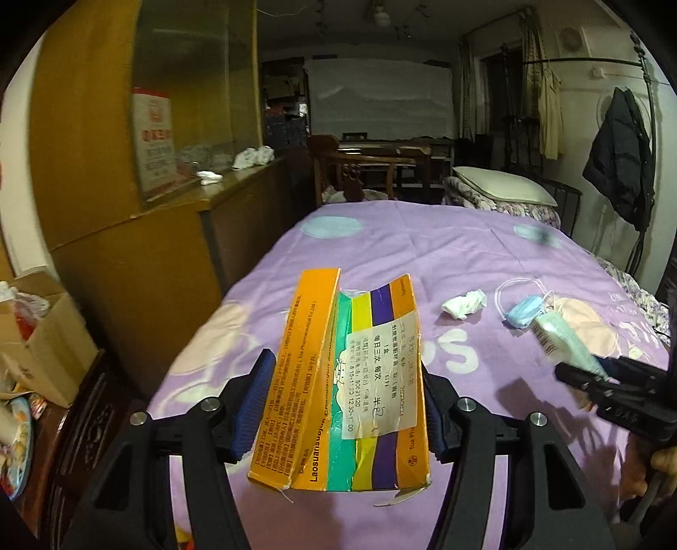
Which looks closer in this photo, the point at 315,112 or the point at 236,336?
the point at 236,336

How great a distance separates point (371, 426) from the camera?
91 mm

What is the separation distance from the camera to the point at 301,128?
2920 millimetres

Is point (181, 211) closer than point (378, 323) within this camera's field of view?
No

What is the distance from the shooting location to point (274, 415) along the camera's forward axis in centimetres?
9.0

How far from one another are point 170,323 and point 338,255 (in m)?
0.39

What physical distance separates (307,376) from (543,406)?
275 millimetres

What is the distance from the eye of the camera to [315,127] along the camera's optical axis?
2858 millimetres

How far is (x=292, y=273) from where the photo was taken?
451 millimetres

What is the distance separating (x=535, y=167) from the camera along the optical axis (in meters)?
1.50

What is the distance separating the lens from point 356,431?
0.09 meters

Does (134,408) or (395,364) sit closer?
(395,364)

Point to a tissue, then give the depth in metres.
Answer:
(463, 303), 0.323 metres

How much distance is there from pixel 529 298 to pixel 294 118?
11.497 ft

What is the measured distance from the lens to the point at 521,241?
54.9cm

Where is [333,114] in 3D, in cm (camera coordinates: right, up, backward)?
(-8.2, 217.4, -275.7)

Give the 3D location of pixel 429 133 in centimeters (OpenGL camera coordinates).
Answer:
(117.6, 201.7, -284.2)

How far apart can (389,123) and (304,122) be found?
109.8cm
